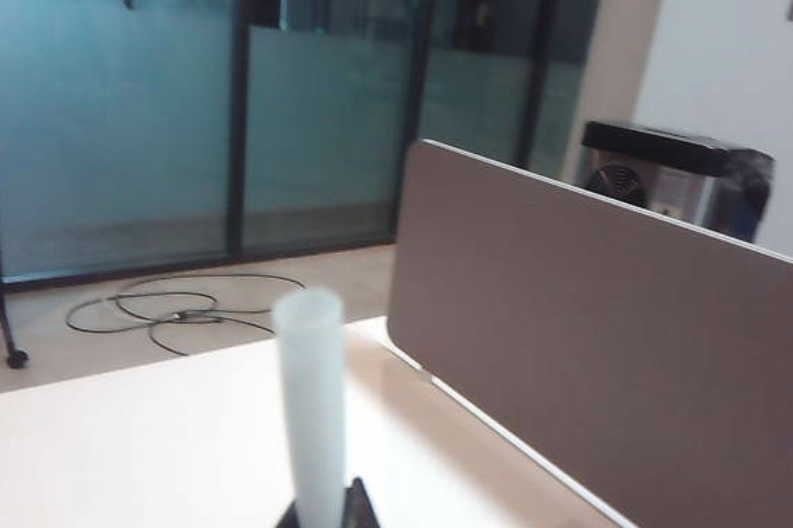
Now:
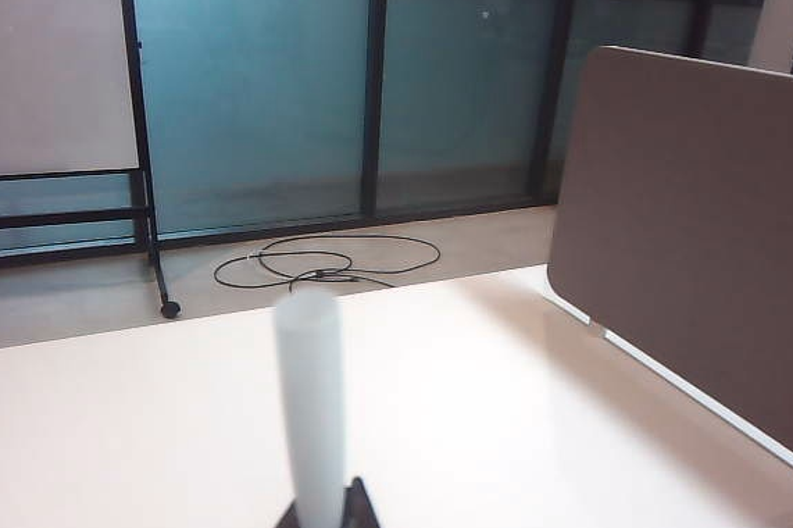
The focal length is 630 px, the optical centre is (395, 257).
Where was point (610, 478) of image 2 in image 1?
[425, 509]
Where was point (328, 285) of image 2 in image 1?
[193, 327]
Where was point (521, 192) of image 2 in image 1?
[385, 229]
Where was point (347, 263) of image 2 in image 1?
[212, 303]
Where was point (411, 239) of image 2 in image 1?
[278, 277]
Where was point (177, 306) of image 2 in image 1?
[24, 355]
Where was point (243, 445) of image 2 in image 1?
[98, 508]
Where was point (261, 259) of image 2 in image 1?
[119, 301]
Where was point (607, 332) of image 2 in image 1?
[434, 378]
